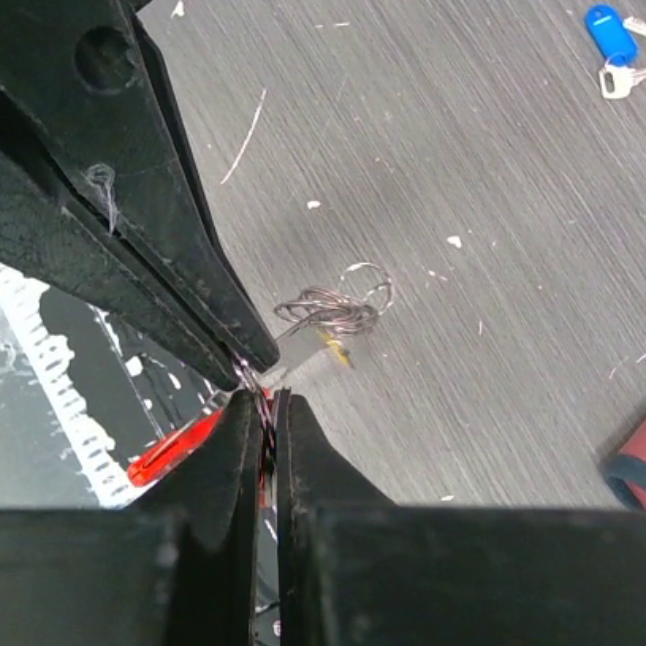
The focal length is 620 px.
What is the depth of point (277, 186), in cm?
46.7
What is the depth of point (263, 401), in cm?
13.3
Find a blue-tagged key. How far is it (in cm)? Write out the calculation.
Position in the image: (619, 48)
Edges: (594, 8), (628, 63)
Size in the image = √((628 - 594)² + (63 - 8)²) = 65 px
Physical size ≈ 4.7 cm
Distance from the camera = focal length · physical size / size in the image = 620 · 4.7 / 65 = 44.8 cm
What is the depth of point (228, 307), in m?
0.12
